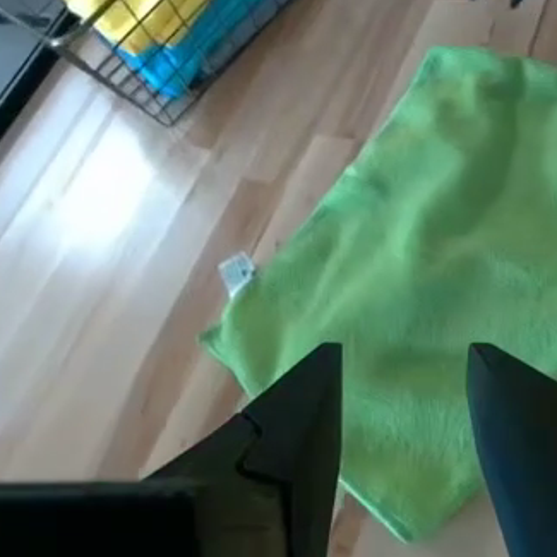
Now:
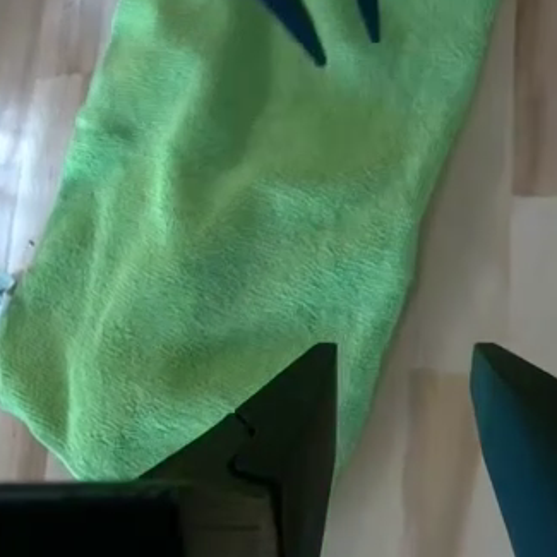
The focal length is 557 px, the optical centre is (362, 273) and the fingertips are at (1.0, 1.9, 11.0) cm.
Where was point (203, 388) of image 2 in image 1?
[398, 383]
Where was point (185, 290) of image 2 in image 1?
[407, 308]
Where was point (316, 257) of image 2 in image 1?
[516, 314]
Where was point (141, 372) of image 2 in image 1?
[352, 357]
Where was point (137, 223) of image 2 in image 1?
[373, 253]
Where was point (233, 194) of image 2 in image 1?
[462, 252]
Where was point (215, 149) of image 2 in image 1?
[454, 218]
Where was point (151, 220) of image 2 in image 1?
[389, 253]
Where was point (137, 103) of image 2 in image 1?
[398, 170]
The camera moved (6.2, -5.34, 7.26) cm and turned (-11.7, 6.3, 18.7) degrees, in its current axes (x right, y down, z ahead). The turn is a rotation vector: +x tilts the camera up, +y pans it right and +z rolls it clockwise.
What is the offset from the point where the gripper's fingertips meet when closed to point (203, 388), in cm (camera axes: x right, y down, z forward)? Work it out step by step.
Match in image 1: (398, 383)
Lens distortion: small
Corrected for the turn = (398, 383) rotated by (11.7, -6.3, -18.7) degrees = (352, 262)
Disparity in x = 352 − 203 = 149 px
Pixels from centre = 352 − 362 = -10 px
Depth = (focal length × move right − pixels from centre × move ahead) / disparity = (557 × 6.2 − (-10) × 7.26) / 149 = (3453.4 − (-72.6)) / 149 = 3526 / 149 = 23.7 cm
Right of the camera = (x − centre x) × depth / focal length = (203 − 362) × 23.7 / 557 = -6.8 cm
Down from the camera = (y − centre y) × depth / focal length = (388 − 273) × 23.7 / 557 = 4.9 cm
Offset = (right, down, depth) − fingertips = (-6.8, 4.9, 23.7) − (1.0, 1.9, 11.0) = (-7.8, 3.0, 12.7) cm
If I closed now, would that point be between the fingertips? no
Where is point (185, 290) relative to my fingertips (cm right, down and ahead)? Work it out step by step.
Match in image 1: (407, 308)
Lens distortion: small
Corrected for the turn = (407, 308) rotated by (11.7, -6.3, -18.7) degrees = (337, 189)
Disparity in x = 337 − 185 = 152 px
Pixels from centre = 337 − 362 = -25 px
Depth = (focal length × move right − pixels from centre × move ahead) / disparity = (557 × 6.2 − (-25) × 7.26) / 152 = (3453.4 − (-181.5)) / 152 = 3634.9 / 152 = 23.9 cm
Right of the camera = (x − centre x) × depth / focal length = (185 − 362) × 23.9 / 557 = -7.6 cm
Down from the camera = (y − centre y) × depth / focal length = (290 − 273) × 23.9 / 557 = 0.7 cm
Offset = (right, down, depth) − fingertips = (-7.6, 0.7, 23.9) − (1.0, 1.9, 11.0) = (-8.6, -1.2, 12.9) cm
If I closed now, would that point be between the fingertips? no
